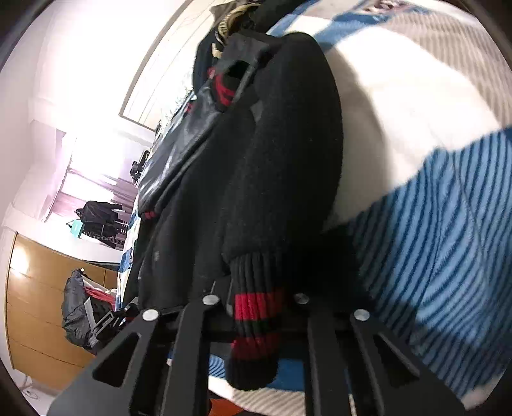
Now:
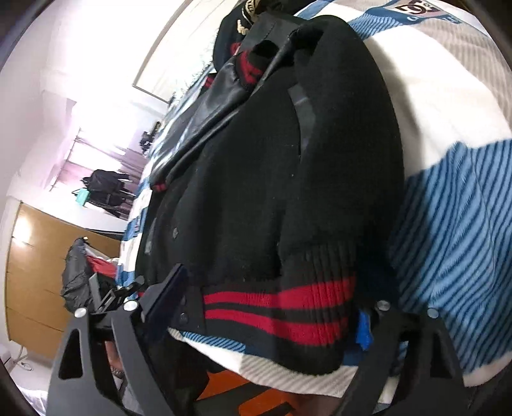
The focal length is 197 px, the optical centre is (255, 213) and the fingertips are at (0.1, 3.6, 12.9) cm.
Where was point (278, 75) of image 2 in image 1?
[245, 94]
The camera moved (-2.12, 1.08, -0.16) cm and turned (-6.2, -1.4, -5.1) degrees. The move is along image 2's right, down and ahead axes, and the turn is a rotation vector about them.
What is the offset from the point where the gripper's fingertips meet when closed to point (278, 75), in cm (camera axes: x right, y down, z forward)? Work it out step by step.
Match in image 1: (245, 94)
Lens distortion: too large to triangulate
Depth ~ 22.1 cm
Right of the camera ~ 3.1 cm
Down from the camera ~ -19.1 cm
From the fingertips = (right, down, depth) - fingertips = (3.1, -19.1, 22.1) - (0.1, 3.6, 12.9) = (3.0, -22.7, 9.2) cm
Would closing now pinch that exact spot? no
